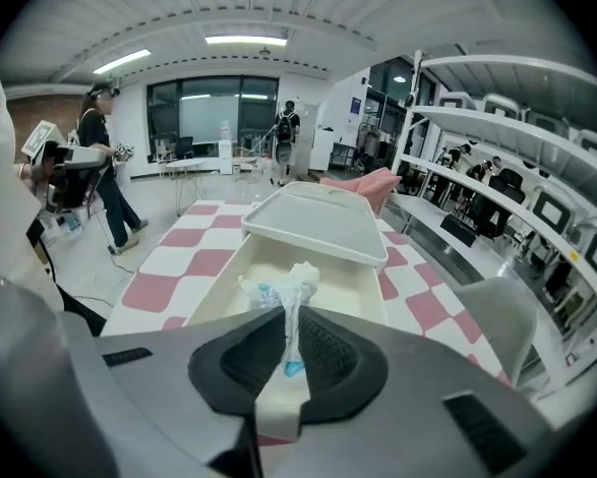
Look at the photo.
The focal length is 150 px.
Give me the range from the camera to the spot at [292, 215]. 24.8 cm from the camera.
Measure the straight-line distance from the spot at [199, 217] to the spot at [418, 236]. About 211.0 cm, straight-line.
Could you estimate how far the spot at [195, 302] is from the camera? Estimated at 17.9 cm.
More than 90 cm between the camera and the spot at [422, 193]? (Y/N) Y
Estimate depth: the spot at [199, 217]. The spot at [199, 217] sits about 34.9 cm away.
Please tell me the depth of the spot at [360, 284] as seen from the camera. About 21.2 cm from the camera.
